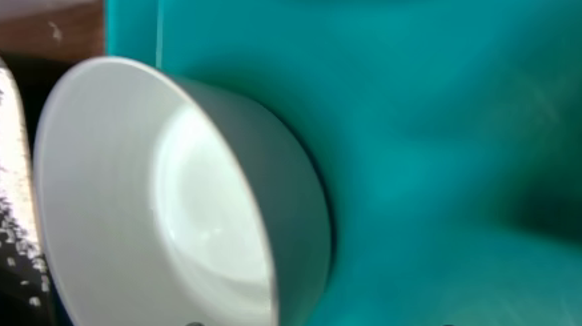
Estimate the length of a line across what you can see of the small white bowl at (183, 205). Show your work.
Real span ≈ 11.9 cm
Edges: (34, 163), (313, 306)
Span in the image = √((313 - 34)² + (306 - 163)²) = 314 px
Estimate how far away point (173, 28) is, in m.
0.177
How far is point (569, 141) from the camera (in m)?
0.110
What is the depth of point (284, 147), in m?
0.144
